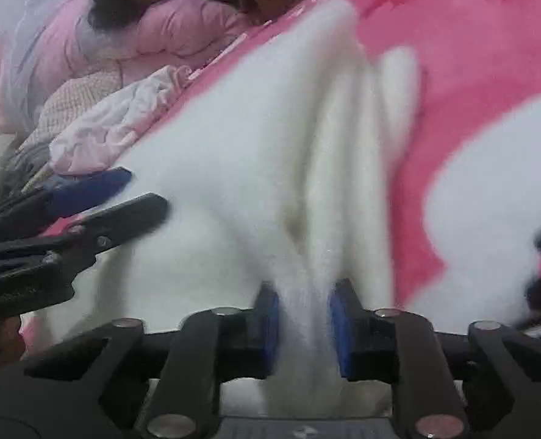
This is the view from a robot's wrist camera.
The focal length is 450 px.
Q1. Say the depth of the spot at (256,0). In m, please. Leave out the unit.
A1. 0.775

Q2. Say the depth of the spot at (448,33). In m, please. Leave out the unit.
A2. 0.310

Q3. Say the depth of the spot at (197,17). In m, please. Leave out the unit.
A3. 0.936

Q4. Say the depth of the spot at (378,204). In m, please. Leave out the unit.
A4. 0.175

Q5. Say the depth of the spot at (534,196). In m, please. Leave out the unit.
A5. 0.140

